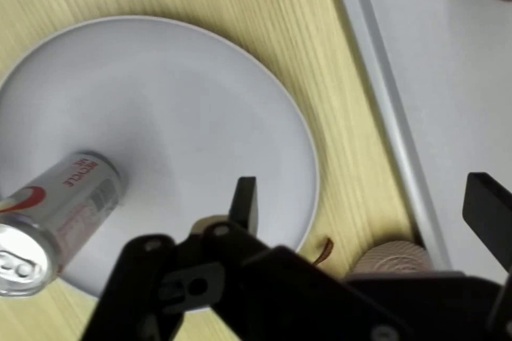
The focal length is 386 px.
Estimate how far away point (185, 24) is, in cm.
27.0
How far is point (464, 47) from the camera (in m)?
0.297
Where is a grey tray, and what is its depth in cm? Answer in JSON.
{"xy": [476, 93], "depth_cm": 31.0}
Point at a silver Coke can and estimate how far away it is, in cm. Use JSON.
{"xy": [68, 198], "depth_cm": 25.8}
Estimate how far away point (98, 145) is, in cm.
31.3
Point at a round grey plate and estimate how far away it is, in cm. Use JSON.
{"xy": [194, 93], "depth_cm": 30.1}
